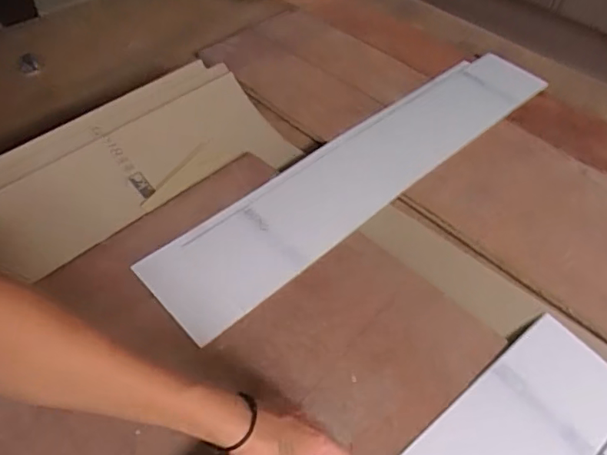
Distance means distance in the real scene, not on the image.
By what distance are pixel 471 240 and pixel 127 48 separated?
0.748m

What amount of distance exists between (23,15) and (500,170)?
0.975 meters

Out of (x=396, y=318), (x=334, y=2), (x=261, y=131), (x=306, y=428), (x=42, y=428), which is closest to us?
(x=306, y=428)

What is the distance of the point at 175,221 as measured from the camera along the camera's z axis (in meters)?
0.712

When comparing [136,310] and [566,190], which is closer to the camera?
[136,310]

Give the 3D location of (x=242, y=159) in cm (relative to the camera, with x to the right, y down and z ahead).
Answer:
(-8.9, -10.1, 77.1)

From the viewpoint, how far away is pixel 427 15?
1022 mm

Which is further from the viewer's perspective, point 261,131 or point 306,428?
point 261,131

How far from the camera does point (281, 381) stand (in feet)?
1.900

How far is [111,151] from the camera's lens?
2.368 ft

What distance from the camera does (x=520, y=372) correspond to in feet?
1.877

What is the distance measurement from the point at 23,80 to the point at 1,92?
61 mm

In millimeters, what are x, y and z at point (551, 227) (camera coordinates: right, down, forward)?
(336, -1, 695)

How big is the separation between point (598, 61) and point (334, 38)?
47.0cm

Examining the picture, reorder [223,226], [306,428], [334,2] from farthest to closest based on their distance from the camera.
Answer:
[334,2] > [223,226] > [306,428]

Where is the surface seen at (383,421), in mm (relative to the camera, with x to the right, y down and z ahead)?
(82, 198, 552)

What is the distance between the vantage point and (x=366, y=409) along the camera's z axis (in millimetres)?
559

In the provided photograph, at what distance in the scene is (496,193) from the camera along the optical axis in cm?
73.2

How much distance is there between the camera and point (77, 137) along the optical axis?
0.709 m

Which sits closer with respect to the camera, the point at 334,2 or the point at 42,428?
the point at 42,428

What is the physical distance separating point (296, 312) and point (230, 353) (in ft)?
0.287

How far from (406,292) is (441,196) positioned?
0.166 metres

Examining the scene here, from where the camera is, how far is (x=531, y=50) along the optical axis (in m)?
0.919
